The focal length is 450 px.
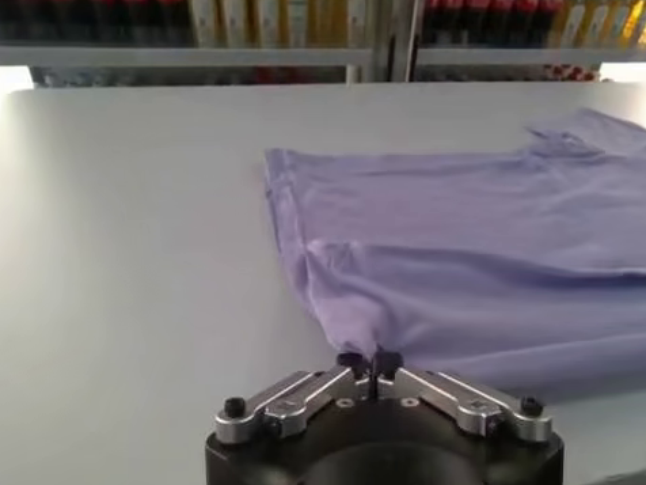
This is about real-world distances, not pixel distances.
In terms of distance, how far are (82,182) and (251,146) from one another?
0.17m

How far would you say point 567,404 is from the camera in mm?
246

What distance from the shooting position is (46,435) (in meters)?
0.21

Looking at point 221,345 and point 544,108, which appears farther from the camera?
point 544,108

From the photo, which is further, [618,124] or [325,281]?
[618,124]

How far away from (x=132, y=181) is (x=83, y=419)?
0.24 metres

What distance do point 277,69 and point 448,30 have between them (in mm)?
469

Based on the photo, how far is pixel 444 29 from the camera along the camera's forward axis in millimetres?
1159

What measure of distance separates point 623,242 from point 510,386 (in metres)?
0.18

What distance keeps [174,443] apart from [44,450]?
0.191 ft

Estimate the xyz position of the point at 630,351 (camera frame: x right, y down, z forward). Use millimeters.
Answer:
(179, 63, 251)

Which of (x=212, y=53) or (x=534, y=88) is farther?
(x=212, y=53)

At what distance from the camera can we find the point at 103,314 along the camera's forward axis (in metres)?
0.28

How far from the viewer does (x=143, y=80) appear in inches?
49.28

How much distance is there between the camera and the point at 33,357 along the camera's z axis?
249 mm

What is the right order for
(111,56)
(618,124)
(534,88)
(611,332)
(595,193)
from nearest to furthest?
(611,332), (595,193), (618,124), (534,88), (111,56)

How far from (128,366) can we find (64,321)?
0.06m

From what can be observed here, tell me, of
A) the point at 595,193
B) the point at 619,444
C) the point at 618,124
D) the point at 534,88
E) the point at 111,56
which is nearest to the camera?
the point at 619,444

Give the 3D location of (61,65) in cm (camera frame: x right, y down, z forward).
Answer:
(-58.0, -39.2, 101.9)

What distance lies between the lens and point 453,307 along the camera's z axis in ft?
0.89

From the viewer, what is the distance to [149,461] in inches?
8.02

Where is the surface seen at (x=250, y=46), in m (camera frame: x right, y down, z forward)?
(-0.173, -0.467, 1.084)

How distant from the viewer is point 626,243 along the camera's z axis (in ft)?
1.11
